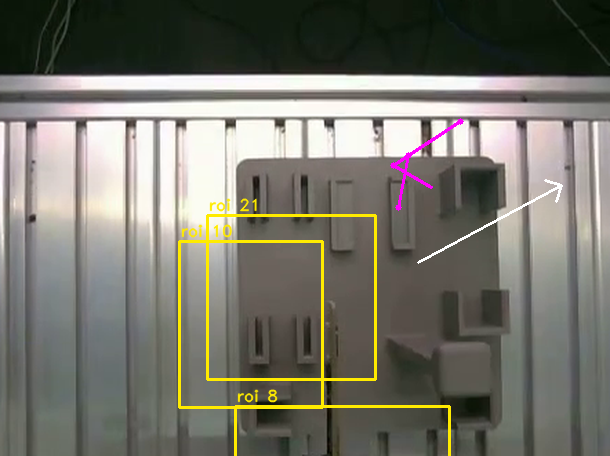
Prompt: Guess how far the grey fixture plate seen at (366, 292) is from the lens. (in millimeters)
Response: 430

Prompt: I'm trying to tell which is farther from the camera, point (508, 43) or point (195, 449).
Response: point (508, 43)

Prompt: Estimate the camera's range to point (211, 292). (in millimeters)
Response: 432

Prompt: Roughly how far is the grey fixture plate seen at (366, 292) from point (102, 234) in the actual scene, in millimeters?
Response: 214

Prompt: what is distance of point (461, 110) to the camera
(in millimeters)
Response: 457

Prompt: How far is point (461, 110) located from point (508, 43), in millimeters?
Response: 1016

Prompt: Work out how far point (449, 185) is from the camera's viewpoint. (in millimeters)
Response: 417

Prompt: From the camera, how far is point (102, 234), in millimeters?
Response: 433

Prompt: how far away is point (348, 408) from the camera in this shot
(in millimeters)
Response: 420

